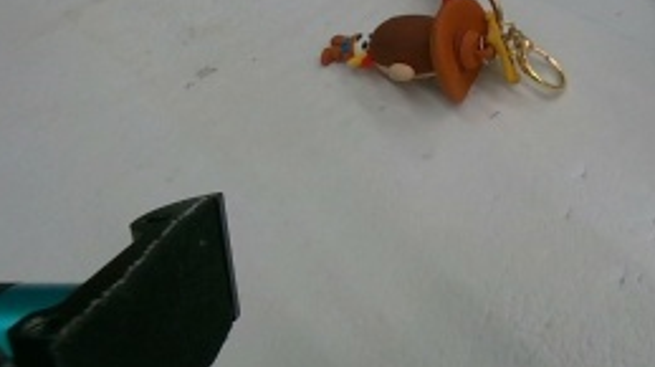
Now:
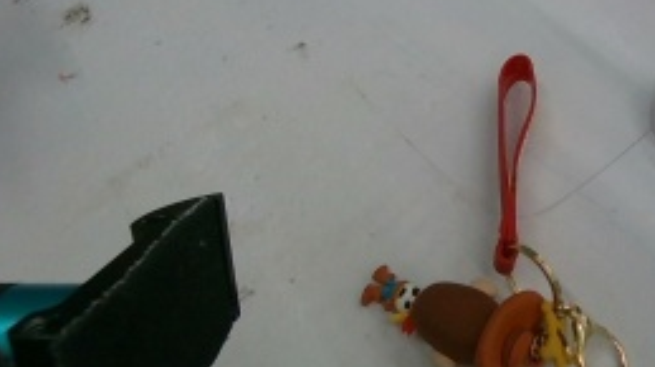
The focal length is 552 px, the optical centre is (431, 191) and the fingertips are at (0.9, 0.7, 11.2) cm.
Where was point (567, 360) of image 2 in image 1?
[513, 60]
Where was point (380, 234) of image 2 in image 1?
[334, 22]
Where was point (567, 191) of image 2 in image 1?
out of view
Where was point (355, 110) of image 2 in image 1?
out of view
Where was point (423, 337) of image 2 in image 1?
[380, 63]
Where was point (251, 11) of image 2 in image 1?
out of view
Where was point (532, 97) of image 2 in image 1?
out of view
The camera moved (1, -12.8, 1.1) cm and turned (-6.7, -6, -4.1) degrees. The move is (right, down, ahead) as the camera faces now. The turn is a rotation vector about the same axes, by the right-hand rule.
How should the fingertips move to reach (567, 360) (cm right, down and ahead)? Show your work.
Match in image 1: (513, 60)
Lens distortion: small
With the camera's turn undone = (513, 60) rotated by (6.7, 6, 4.1) degrees = (590, -6)
Parallax in y = -6 − 360 = -366 px
Pixels from centre = -6 − 191 = -197 px
Depth = (focal length × move down − pixels from centre × move ahead) / parallax = (552 × (-12.8) − (-197) × 1.1) / (-366) = (-7065.6 − (-216.7)) / (-366) = -6848.9 / (-366) = 18.7 cm
Right of the camera = (x − centre x) × depth / focal length = (567 − 431) × 18.7 / 552 = 4.6 cm
Down from the camera = (y − centre y) × depth / focal length = (360 − 191) × 18.7 / 552 = 5.7 cm
From the fingertips = (right, down, depth) − fingertips = (4.6, 5.7, 18.7) − (0.9, 0.7, 11.2) = (3.7, 5.0, 7.5) cm
Between the fingers? no
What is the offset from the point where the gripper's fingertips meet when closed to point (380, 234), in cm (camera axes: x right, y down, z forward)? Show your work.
Match in image 1: (334, 22)
Lens distortion: small
With the camera's turn undone = (334, 22) rotated by (6.7, 6, 4.1) degrees = (405, -54)
Parallax in y = -54 − 234 = -288 px
Pixels from centre = -54 − 191 = -245 px
Depth = (focal length × move down − pixels from centre × move ahead) / parallax = (552 × (-12.8) − (-245) × 1.1) / (-288) = (-7065.6 − (-269.5)) / (-288) = -6796.1 / (-288) = 23.6 cm
Right of the camera = (x − centre x) × depth / focal length = (380 − 431) × 23.6 / 552 = -2.2 cm
Down from the camera = (y − centre y) × depth / focal length = (234 − 191) × 23.6 / 552 = 1.8 cm
From the fingertips = (right, down, depth) − fingertips = (-2.2, 1.8, 23.6) − (0.9, 0.7, 11.2) = (-3.1, 1.1, 12.4) cm
Between the fingers? no
